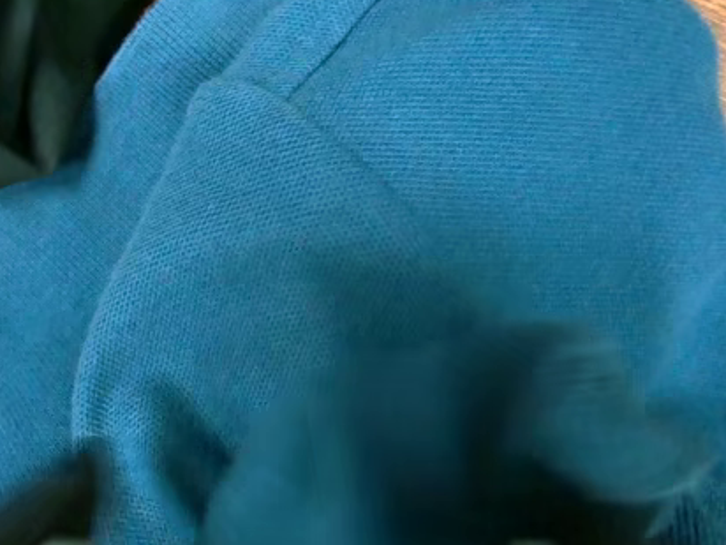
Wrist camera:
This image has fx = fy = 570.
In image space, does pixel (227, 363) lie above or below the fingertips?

above

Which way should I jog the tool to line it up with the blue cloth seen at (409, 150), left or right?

right

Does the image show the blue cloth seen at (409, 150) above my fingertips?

yep

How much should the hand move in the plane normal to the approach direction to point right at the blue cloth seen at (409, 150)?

21 mm to the right, 42 mm up

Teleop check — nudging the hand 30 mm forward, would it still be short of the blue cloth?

yep

